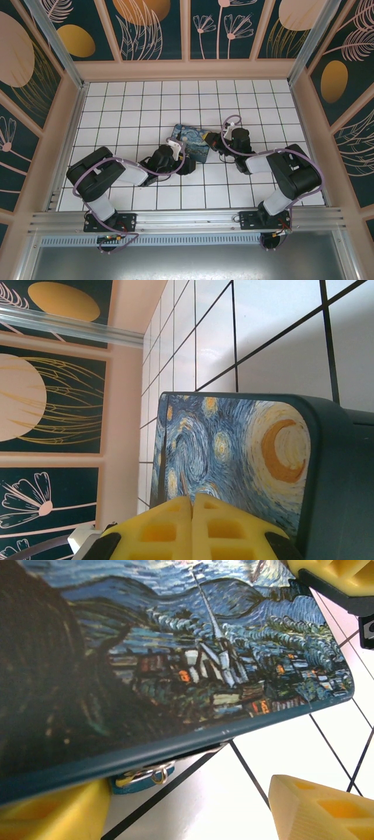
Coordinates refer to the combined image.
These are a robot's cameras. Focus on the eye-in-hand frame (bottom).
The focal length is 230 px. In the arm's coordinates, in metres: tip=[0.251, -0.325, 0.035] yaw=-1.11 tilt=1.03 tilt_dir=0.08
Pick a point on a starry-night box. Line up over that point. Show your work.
Starry-night box: at (175, 665)
Going straight down, the gripper lands at: (161, 790)
Gap right in the image ≈ -0.034 m, after correcting for the viewing angle (in raw pixels, the point is right of the landing spot)
Gap up in the image ≈ 0.017 m
Image right, in the arm's axes = (cos(yaw), sin(yaw)) = (cos(-1.11), sin(-1.11)) = (0.445, -0.896)
Image up, in the arm's axes = (-sin(yaw), cos(yaw)) = (0.896, 0.445)
Move = gap right · image right + gap up · image up = -0.034 · (0.445, -0.896) + 0.017 · (0.896, 0.445) = (0.000, 0.038) m
Goal = tip + move = (0.251, -0.325) + (0.000, 0.038) = (0.251, -0.287) m
Length of the move = √(0.000² + 0.038²) = 0.038 m
Lined up to begin with (within 0.02 m)? 0.038 ≥ 0.02, so no
